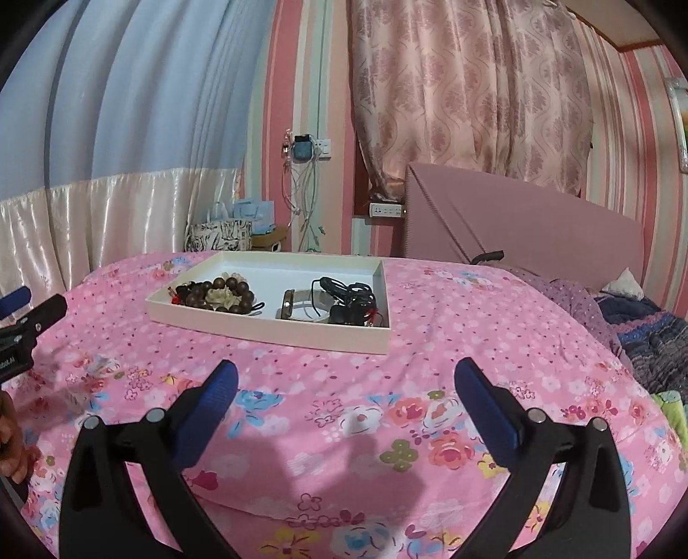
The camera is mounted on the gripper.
<question>how far away is the shallow white box tray at (266, 329) from the camera in this shot
(in metres)</question>
<answer>0.279 meters</answer>
<question>Where in the image can you see the bedspread?</question>
<answer>(430, 430)</answer>
